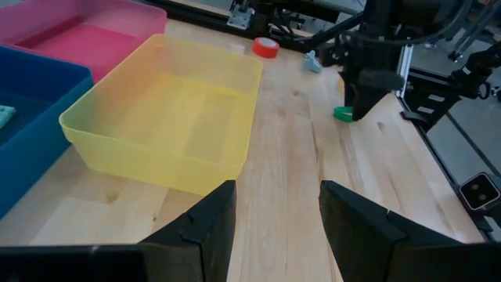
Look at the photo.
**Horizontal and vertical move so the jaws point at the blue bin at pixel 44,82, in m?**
left by 0.275 meters / up by 0.020 meters

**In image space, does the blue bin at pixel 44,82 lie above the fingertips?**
yes

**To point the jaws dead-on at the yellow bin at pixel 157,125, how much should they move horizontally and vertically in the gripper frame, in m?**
left by 0.143 meters / down by 0.041 meters

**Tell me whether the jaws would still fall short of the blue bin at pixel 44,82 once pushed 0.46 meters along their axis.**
no

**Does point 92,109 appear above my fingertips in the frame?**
yes

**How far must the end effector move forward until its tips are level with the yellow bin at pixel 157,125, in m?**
0.243 meters

